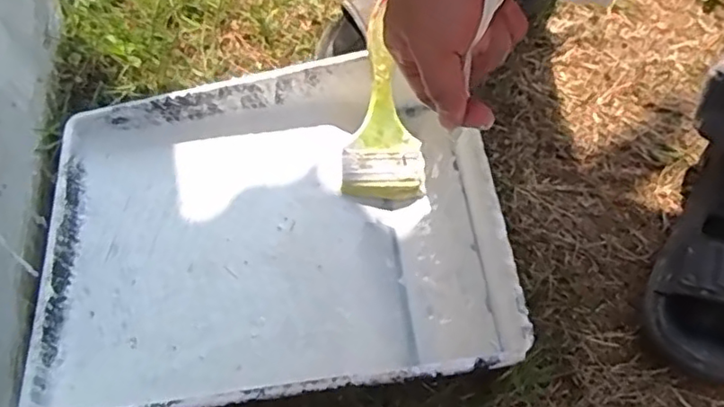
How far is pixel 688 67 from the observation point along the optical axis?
0.622 metres

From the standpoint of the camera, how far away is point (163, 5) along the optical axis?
640mm

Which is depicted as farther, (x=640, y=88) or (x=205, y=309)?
(x=640, y=88)

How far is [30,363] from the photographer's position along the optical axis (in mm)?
438

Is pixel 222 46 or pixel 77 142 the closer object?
pixel 77 142

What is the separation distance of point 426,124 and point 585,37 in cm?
20.3

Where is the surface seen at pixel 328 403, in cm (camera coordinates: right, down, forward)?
(-2.5, 14.6, 45.0)

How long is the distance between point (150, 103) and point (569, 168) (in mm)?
382

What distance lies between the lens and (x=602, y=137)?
587mm

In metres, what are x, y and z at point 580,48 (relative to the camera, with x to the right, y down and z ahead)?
(0.220, -0.156, 0.637)

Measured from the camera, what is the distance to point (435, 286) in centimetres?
49.7

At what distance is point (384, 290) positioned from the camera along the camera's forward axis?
0.493 metres

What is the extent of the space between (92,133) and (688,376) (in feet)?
1.747

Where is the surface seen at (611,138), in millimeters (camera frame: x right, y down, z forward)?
(230, -60, 585)

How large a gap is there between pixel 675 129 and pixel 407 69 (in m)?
0.359

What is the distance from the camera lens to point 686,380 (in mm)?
467

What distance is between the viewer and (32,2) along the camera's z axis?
557 mm

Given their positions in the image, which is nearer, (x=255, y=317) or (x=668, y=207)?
(x=255, y=317)

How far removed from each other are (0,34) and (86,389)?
0.944 ft

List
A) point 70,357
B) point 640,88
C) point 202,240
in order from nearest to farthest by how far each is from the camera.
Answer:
point 70,357 < point 202,240 < point 640,88

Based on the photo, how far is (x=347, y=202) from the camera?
20.48 inches

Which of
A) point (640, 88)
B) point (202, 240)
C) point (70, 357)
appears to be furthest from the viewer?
point (640, 88)

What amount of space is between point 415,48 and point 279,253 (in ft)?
0.797
